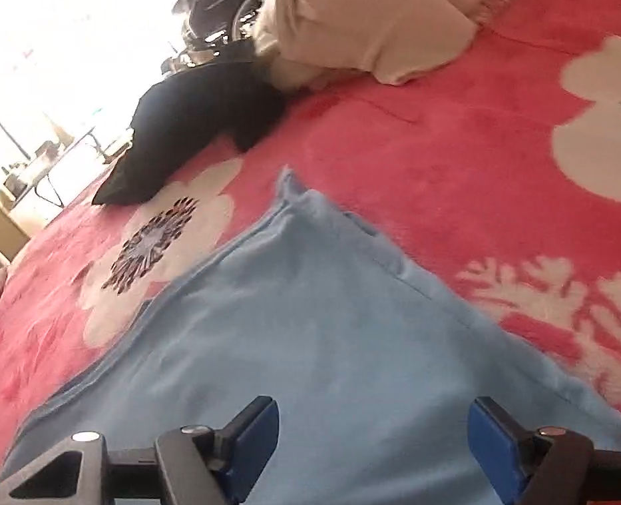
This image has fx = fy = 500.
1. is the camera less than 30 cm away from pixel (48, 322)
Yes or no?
No
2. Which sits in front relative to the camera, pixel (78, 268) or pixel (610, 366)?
Pixel (610, 366) is in front.
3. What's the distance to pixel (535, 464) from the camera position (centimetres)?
That's 8.5 cm.
